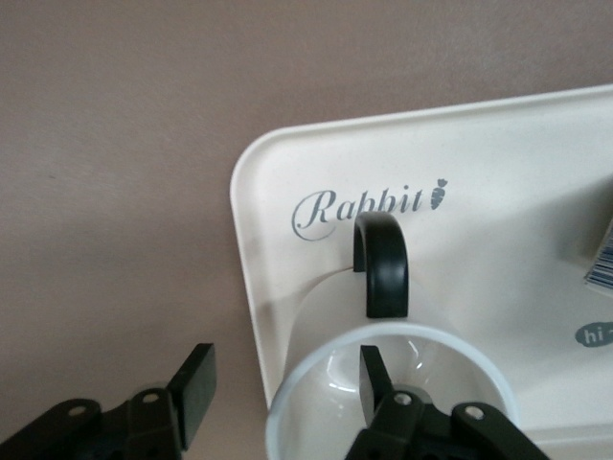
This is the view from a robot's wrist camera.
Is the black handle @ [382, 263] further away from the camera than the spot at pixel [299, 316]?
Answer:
no
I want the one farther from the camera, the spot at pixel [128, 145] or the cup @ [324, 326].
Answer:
spot at pixel [128, 145]
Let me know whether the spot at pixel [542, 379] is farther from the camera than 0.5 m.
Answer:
no
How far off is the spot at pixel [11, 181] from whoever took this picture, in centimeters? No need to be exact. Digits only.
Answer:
21
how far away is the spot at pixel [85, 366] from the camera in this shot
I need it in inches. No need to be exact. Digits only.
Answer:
9
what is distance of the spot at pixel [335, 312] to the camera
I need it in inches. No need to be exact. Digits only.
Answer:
6
